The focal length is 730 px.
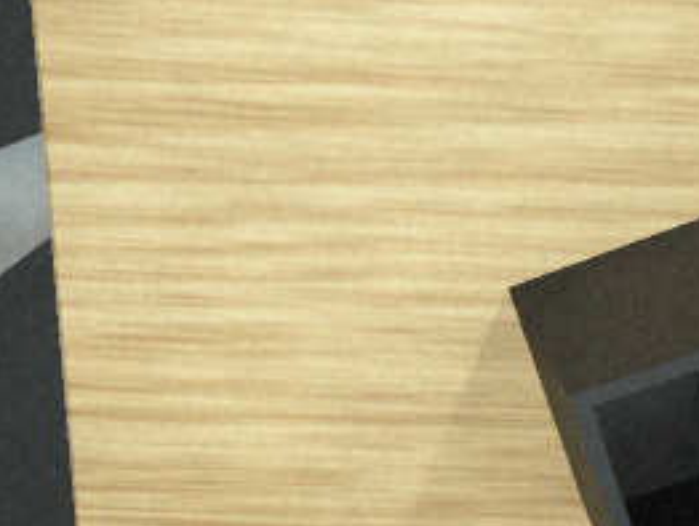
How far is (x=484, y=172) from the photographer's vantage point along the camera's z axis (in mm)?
212

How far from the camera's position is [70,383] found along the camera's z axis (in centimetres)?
23.6

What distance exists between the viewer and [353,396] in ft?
0.777

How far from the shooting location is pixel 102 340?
9.08 inches

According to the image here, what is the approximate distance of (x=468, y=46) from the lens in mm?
200

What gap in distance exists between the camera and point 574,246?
219mm

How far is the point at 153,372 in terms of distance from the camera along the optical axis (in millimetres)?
234
